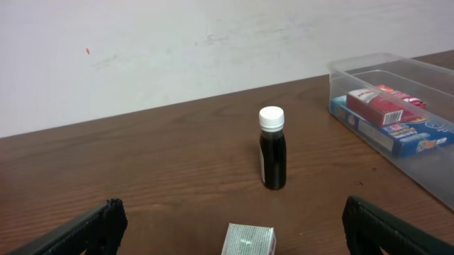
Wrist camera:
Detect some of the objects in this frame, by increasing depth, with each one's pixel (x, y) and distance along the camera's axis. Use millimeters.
- clear plastic bin: [422, 147]; 274 mm
- black bottle: [272, 143]; 285 mm
- blue box: [404, 139]; 299 mm
- red box: [371, 105]; 349 mm

